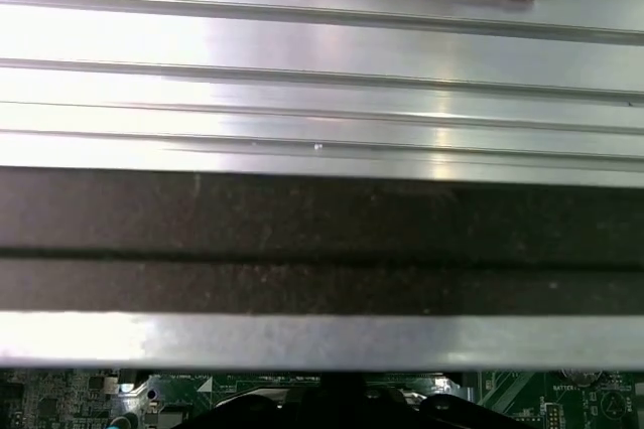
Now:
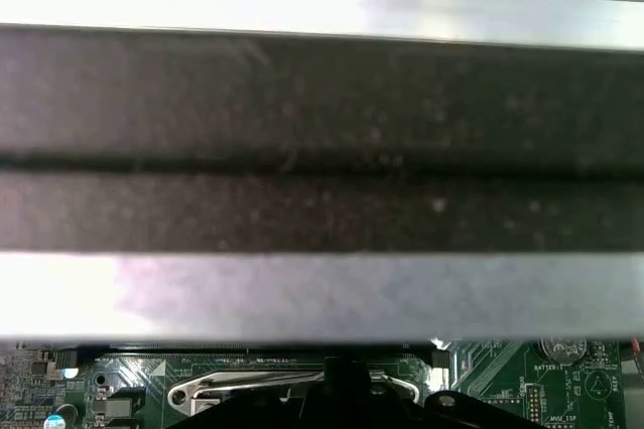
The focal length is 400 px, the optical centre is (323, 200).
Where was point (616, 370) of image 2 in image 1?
[630, 391]
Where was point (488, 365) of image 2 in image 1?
[510, 384]
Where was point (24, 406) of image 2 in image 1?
[82, 418]
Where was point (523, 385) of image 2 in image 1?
[543, 404]
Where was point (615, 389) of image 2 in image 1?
[629, 409]
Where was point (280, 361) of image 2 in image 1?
[318, 379]
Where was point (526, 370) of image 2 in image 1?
[546, 389]
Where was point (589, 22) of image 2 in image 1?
[597, 64]
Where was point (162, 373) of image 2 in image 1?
[209, 389]
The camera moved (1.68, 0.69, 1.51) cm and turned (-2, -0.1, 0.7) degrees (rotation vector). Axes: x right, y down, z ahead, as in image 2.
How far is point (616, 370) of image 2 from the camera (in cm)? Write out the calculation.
In image 1: (630, 391)
Lens distortion: small
Without the rotation = (630, 391) rotated by (2, 0.1, -0.7) degrees = (628, 371)
Parallax in x = 628 - 616 = 12 px
Pixels from centre = 628 - 323 = 305 px
Depth = (focal length * move right - pixels from centre * move ahead) / parallax = (400 * 1.68 - 305 * 1.51) / 12 = (672 - 460.55) / 12 = 211.45 / 12 = 17.6 cm
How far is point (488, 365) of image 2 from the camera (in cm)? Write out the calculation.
In image 1: (510, 384)
Lens distortion: small
Without the rotation = (510, 384) rotated by (2, 0.1, -0.7) degrees = (510, 365)
Parallax in x = 510 - 488 = 22 px
Pixels from centre = 510 - 323 = 187 px
Depth = (focal length * move right - pixels from centre * move ahead) / parallax = (400 * 1.68 - 187 * 1.51) / 22 = (672 - 282.37) / 22 = 389.63 / 22 = 17.7 cm
